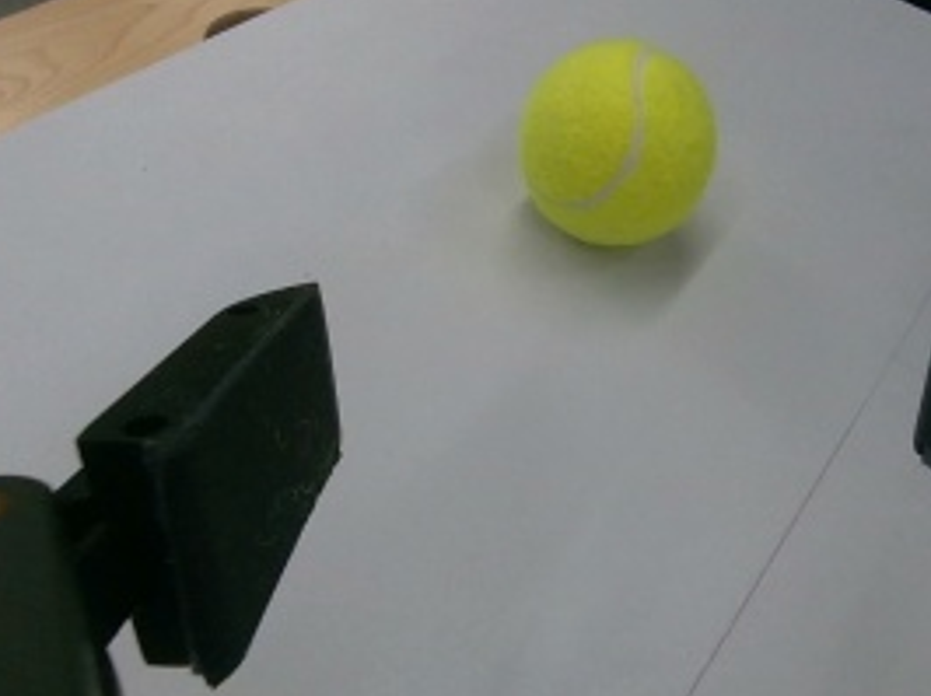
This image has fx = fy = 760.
[request] How wide should I open the fingers to get around the tennis ball (centimeters)? Digits only.
[reply] 6.3
[request] i need the depth for the tennis ball
I need it in centimeters. Digits only.
[reply] 23.0
